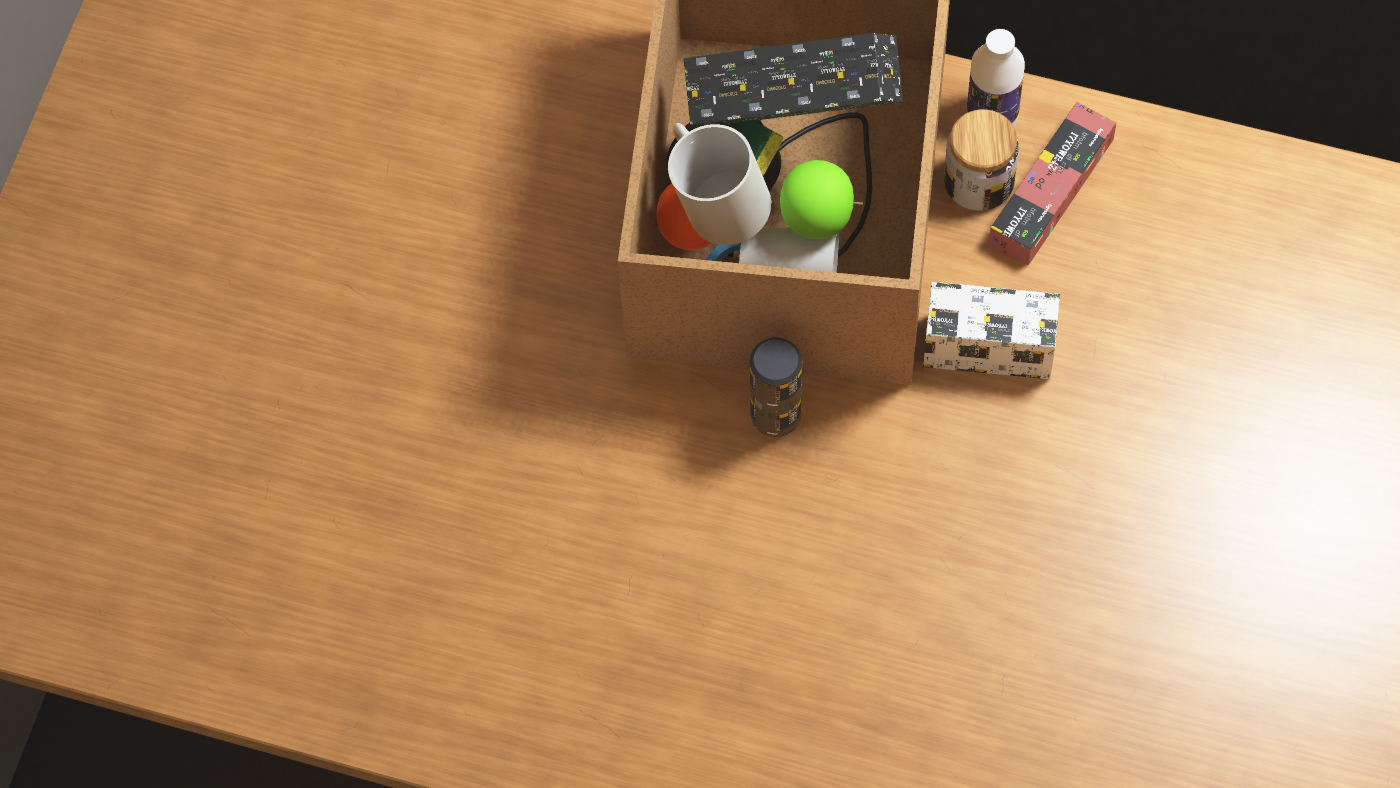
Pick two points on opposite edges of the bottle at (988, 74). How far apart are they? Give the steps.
True size ≈ 5.6 cm
Opposite edges: (970, 72), (1022, 79)
Size in the image = sqrt((1022 - 970)^2 + (79 - 72)^2) = 52 px
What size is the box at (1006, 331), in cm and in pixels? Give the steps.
True size ≈ 13.2 cm
Opposite edges: (927, 324), (1055, 336)
Size in the image = sqrt((1055 - 927)^2 + (336 - 324)^2) = 129 px
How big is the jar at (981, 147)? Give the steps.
True size ≈ 11.0 cm
Opposite edges: (975, 209), (986, 110)
Size in the image = sqrt((986 - 975)^2 + (209 - 110)^2) = 100 px
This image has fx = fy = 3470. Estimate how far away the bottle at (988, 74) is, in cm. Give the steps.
Depth = focal length * true size / size in the image = 3470 * 5.6 / 52 = 373.7 cm
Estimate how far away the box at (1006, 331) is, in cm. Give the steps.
Depth = focal length * true size / size in the image = 3470 * 13.2 / 129 = 355.1 cm
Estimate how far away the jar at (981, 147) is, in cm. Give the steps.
Depth = focal length * true size / size in the image = 3470 * 11.0 / 100 = 381.7 cm
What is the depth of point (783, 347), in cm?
349.9
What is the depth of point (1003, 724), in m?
3.466
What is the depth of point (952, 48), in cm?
431.9
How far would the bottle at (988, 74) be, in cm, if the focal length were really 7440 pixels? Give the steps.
Depth = focal length * true size / size in the image = 7440 * 5.6 / 52 = 801.2 cm
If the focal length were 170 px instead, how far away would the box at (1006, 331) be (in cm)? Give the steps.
Depth = focal length * true size / size in the image = 170 * 13.2 / 129 = 17.4 cm
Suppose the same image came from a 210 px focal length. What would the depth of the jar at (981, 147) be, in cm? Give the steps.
Depth = focal length * true size / size in the image = 210 * 11.0 / 100 = 23.1 cm
